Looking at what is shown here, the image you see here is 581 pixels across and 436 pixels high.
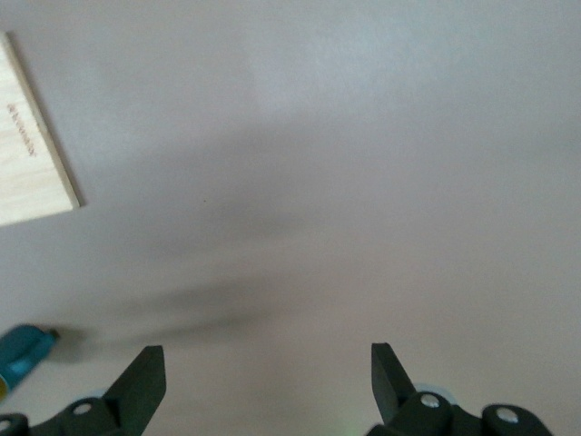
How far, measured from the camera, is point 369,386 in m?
0.615

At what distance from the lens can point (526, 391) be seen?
0.607 meters

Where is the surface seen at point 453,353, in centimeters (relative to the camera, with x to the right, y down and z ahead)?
(27.0, 22.6, 58.6)

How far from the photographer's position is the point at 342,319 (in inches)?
22.49

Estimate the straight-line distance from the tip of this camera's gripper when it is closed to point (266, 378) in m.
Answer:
0.507

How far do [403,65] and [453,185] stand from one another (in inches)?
6.98

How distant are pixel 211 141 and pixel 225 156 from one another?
0.093ft

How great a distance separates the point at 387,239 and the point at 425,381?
0.283 m

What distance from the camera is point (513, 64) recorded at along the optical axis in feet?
1.438

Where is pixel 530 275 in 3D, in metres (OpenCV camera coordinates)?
(0.364, 0.086, 0.533)

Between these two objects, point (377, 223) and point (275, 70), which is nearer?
point (275, 70)

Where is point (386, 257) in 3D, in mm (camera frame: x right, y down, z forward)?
(142, 58, 532)

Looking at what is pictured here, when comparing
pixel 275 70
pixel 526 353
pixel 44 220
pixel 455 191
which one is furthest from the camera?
pixel 526 353

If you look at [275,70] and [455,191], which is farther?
[455,191]

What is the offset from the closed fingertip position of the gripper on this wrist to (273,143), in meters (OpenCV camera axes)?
(-0.015, -0.163, 0.319)

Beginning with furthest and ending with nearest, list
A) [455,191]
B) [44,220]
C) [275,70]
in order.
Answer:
[44,220]
[455,191]
[275,70]

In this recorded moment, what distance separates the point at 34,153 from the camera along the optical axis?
48.1 cm

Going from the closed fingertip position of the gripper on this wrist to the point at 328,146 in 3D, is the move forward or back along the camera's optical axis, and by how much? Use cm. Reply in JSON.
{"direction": "forward", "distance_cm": 31.7}

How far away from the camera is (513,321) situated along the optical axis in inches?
22.08

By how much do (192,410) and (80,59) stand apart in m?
0.604

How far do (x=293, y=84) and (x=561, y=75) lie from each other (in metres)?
0.339

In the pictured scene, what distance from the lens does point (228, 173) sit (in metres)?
0.499

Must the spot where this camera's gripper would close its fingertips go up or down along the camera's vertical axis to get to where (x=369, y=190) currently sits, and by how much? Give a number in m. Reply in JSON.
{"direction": "up", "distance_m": 0.101}

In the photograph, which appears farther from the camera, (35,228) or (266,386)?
(266,386)

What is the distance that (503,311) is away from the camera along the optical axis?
21.86 inches

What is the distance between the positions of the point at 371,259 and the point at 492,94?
0.903 ft

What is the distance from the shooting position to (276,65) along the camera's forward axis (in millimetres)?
450
